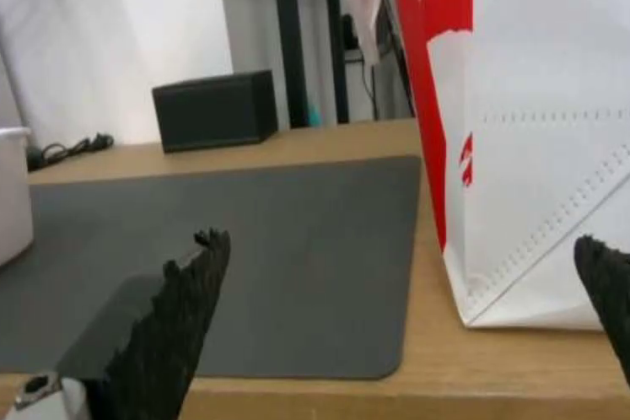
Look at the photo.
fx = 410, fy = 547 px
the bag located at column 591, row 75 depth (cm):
20.2
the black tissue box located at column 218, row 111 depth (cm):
78.2
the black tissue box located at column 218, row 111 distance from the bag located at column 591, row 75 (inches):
28.1
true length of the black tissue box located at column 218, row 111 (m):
0.227
